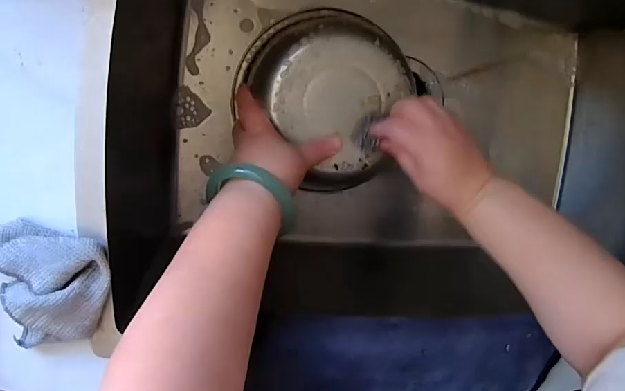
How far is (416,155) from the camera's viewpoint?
0.35m

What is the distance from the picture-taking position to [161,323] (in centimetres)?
21.7

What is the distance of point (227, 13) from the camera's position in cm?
44.0

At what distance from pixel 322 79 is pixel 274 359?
246mm

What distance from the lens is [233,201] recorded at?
30.2 cm

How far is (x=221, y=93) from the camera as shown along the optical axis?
462 millimetres

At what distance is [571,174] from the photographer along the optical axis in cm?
51.6

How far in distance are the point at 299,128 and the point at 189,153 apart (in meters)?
0.15

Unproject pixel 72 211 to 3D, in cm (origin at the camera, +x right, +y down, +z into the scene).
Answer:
(-16.4, 1.3, 25.9)

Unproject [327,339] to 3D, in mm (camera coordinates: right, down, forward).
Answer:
(10, 108, 308)

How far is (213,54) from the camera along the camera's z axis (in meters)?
0.45

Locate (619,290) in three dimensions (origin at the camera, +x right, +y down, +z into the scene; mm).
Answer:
(214, 71, 238)

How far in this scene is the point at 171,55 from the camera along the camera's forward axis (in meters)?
0.42

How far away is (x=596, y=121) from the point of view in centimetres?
47.6
